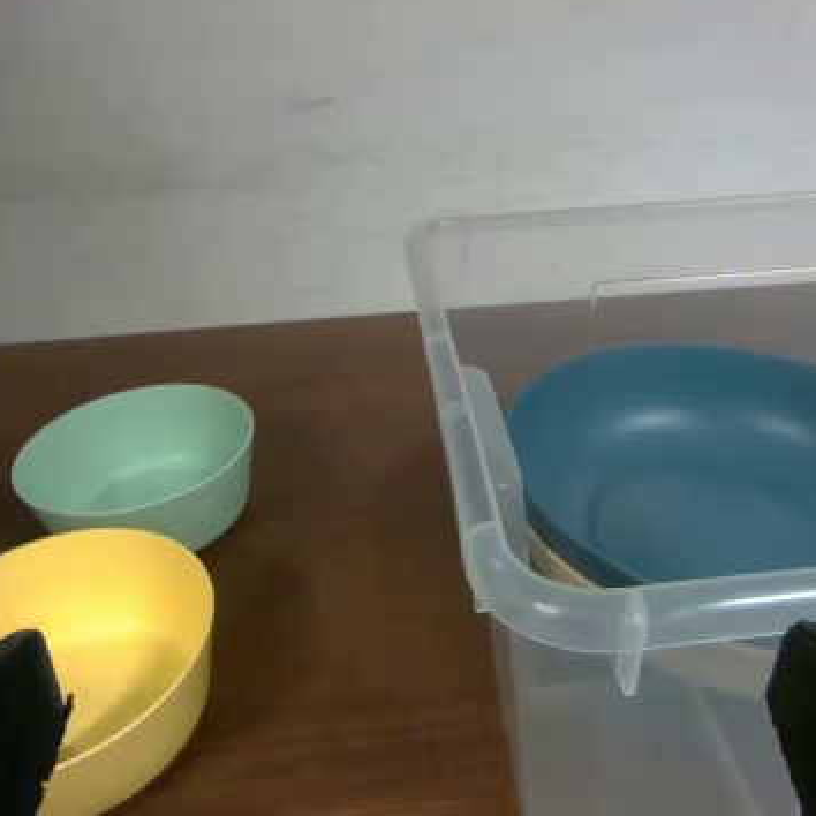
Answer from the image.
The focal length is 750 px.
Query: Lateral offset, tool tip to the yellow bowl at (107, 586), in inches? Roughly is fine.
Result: Best guess: 5 in to the left.
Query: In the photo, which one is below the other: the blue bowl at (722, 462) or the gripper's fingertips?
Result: The gripper's fingertips appear below the blue bowl at (722, 462) in the photo.
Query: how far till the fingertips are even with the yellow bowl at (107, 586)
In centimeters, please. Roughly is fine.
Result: 18 cm from the fingertips.
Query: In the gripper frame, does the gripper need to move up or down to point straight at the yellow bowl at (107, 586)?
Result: The gripper should go down.
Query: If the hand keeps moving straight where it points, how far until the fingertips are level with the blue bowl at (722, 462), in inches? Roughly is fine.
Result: 10 in from the fingertips.
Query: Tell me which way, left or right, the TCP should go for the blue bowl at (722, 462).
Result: Hmm, right.
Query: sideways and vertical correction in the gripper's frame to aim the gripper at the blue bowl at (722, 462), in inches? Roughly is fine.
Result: Go 6 in to the right and 5 in down.
